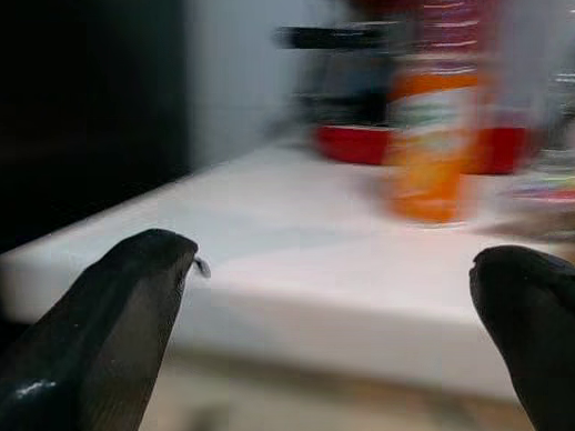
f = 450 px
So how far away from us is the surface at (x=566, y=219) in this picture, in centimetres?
Approximately 23.5 centimetres.
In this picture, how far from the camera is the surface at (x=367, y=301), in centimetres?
Approximately 18.0 centimetres.
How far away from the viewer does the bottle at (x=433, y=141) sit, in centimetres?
Approximately 26.7 centimetres.
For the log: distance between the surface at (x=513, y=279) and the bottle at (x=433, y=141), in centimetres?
Approximately 19.5 centimetres.
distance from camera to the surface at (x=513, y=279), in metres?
Approximately 0.086 metres.
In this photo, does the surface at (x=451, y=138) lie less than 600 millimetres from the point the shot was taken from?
Yes.
